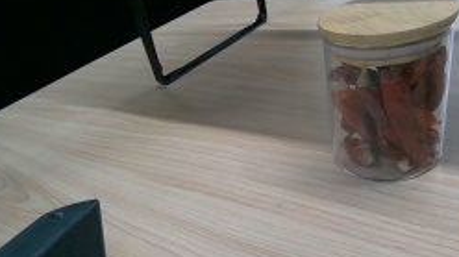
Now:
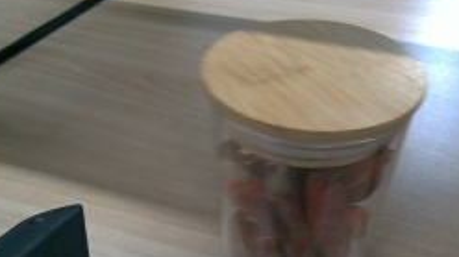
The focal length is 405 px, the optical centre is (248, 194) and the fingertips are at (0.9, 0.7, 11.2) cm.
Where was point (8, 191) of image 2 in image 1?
[193, 136]
